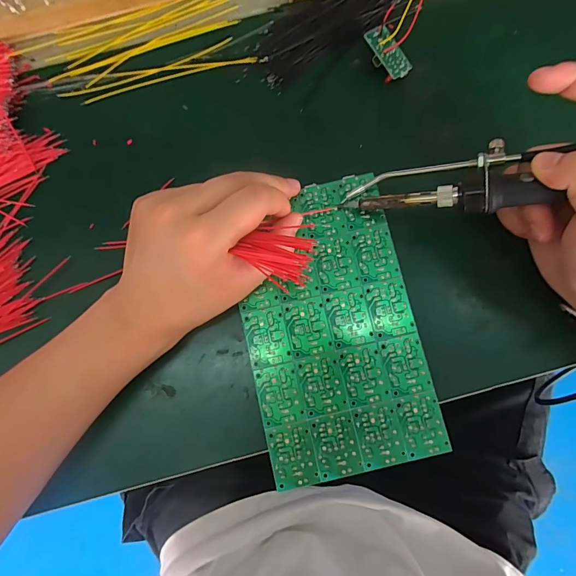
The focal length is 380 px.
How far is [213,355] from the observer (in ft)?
0.801

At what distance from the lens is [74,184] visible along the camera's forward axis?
262 millimetres

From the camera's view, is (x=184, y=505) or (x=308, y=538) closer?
(x=308, y=538)

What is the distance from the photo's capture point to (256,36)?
0.907 ft

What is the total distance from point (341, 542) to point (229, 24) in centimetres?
43.0

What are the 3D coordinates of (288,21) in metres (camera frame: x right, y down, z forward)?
(0.001, -0.196, 0.277)

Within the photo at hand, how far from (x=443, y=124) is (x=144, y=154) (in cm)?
21.2

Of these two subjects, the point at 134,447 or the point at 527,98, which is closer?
the point at 134,447

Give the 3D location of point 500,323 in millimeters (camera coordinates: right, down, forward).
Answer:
(137, 23, 244)

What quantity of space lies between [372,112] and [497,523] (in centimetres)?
41.0

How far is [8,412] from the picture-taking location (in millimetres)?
201

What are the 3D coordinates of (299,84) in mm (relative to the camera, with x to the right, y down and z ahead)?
(8, -146, 271)

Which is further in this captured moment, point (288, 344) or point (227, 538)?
point (227, 538)

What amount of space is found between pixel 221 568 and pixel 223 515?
0.160ft

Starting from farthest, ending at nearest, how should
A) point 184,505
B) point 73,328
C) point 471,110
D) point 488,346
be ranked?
point 184,505, point 471,110, point 488,346, point 73,328

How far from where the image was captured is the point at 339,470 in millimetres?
216

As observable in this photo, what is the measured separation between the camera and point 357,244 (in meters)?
0.239

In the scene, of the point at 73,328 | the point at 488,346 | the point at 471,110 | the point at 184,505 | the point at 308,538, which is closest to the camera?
the point at 73,328

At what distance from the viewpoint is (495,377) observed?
24.0cm

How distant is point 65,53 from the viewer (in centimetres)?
27.9

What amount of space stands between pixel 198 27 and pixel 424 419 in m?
0.313

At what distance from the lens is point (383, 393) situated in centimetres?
22.4

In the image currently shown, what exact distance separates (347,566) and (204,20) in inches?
17.54
